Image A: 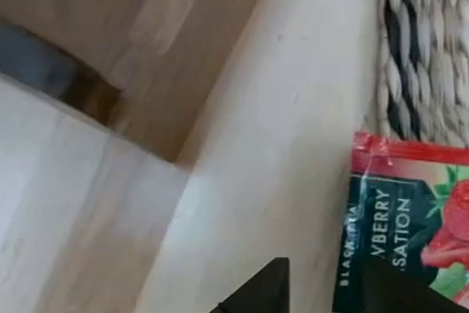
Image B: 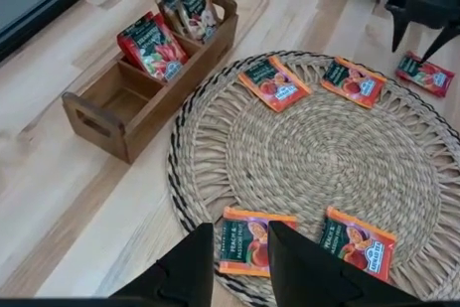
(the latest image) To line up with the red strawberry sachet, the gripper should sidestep left.
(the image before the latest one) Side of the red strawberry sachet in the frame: right.
